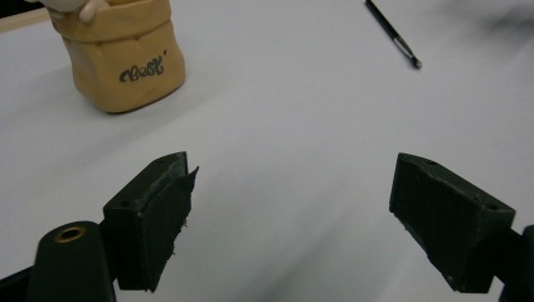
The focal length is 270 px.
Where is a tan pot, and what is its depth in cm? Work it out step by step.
Pixel: (126, 59)
Edges: (70, 62), (174, 36)
Size in the image = √((174 - 70)² + (62 - 36)²) = 107 px
True size ≈ 7.4 cm
Distance = focal length × true size / size in the image = 270 × 7.4 / 107 = 18.7 cm
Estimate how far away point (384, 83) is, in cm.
25.6
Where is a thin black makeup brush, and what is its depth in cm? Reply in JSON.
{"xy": [393, 33], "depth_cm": 30.9}
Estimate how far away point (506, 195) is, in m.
0.184
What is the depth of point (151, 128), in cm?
21.0
